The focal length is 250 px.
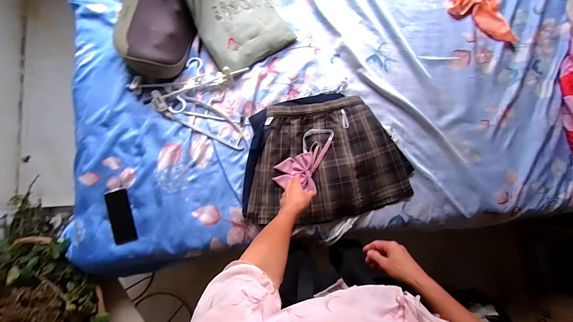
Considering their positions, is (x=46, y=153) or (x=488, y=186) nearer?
(x=488, y=186)

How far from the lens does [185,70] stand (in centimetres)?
84.1

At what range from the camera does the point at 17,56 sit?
1265mm

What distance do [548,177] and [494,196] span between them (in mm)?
213

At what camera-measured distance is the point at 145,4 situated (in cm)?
75.0

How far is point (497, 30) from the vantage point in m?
0.903

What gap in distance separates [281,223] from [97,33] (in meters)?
0.883

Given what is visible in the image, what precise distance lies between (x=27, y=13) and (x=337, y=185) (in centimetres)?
181.6

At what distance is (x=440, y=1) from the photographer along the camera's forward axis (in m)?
0.917

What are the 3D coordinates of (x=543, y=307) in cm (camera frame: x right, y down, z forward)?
(114.8, 65.2, 111.6)

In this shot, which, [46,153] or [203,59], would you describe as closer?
[203,59]

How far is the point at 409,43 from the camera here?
90.6 centimetres

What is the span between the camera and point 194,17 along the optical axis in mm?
793

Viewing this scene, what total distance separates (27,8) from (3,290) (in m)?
1.396

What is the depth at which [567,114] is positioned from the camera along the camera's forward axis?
2.916 feet

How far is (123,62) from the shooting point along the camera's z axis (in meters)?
0.824

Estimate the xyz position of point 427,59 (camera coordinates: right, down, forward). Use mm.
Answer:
(508, -366, 902)

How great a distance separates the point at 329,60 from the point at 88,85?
0.796m

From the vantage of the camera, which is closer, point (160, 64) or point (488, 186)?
point (160, 64)

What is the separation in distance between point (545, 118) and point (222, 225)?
1.174 metres

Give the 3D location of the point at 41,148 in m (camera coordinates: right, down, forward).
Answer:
(-1.221, -0.061, 1.245)

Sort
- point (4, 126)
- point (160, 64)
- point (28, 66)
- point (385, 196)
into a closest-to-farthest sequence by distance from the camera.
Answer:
point (160, 64) < point (385, 196) < point (4, 126) < point (28, 66)

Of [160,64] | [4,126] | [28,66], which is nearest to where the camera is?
[160,64]
